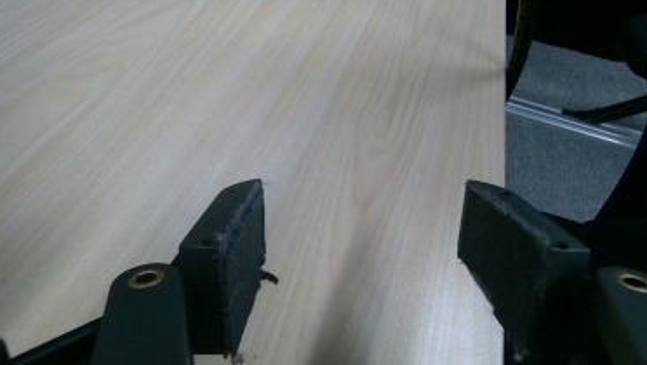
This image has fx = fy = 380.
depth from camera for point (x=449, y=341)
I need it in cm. 14.4 centimeters
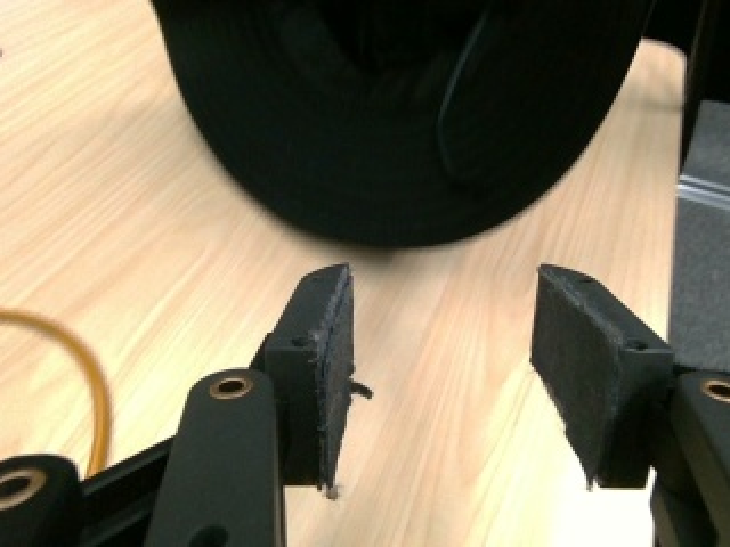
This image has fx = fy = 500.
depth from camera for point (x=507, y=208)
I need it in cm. 21.2 centimeters
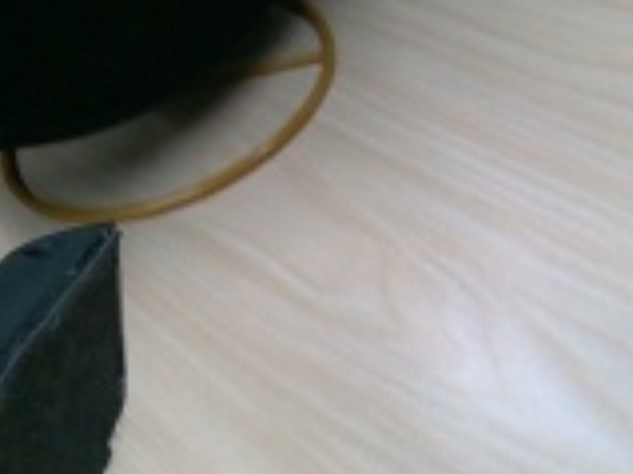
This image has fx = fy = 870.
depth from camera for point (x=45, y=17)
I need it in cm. 28.0 centimeters
